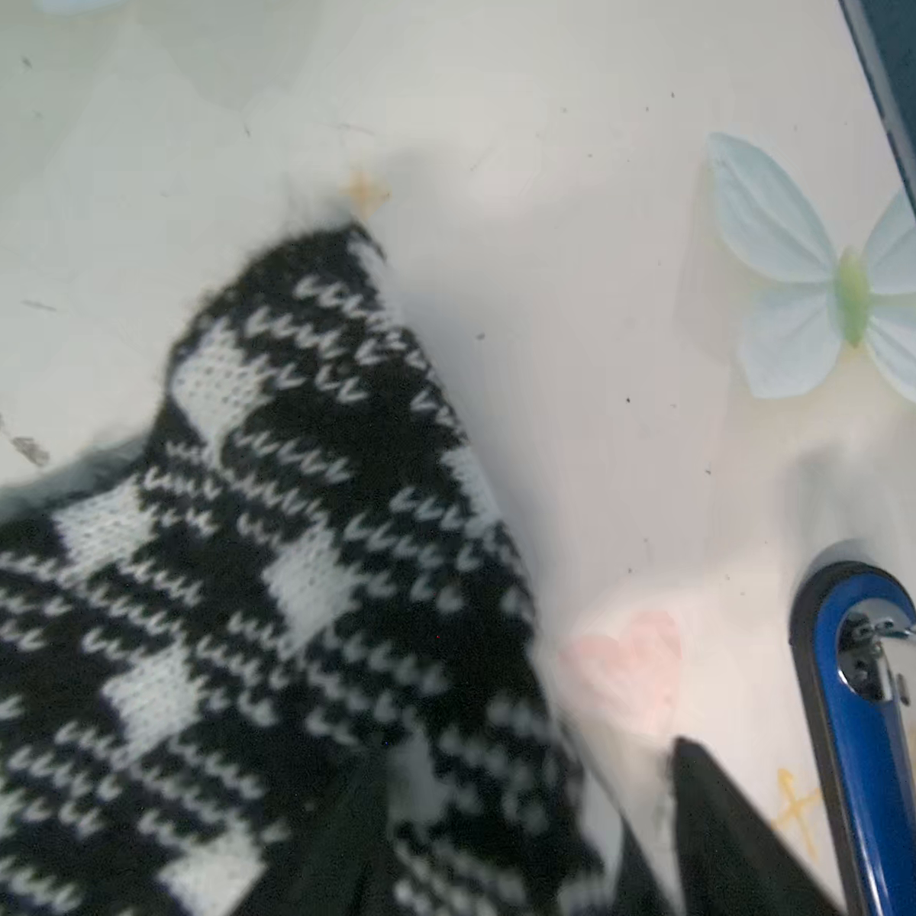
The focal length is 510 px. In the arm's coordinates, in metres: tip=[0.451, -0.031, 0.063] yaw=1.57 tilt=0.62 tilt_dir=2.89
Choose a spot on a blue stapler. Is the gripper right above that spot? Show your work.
Blue stapler: at (876, 753)
Spot straight below the gripper: (480, 686)
Error right in the image ~ 0.119 m
Error up in the image ~ -0.020 m
Image right, in the arm's axes = (cos(yaw), sin(yaw)) = (cos(1.57), sin(1.57)) = (0.001, 1.000)
Image up, in the arm's axes = (-sin(yaw), cos(yaw)) = (-1.000, 0.001)
Move = error right * image right + error up * image up = 0.119 * (0.001, 1.000) + (-0.020) * (-1.000, 0.001) = (0.020, 0.119) m
New position = tip + move = (0.451, -0.031) + (0.020, 0.119) = (0.471, 0.088) m
Length of the move = sqrt(0.020**2 + 0.119**2) = 0.121 m
Lined up (within 0.02 m)? 0.121 >= 0.02, so no
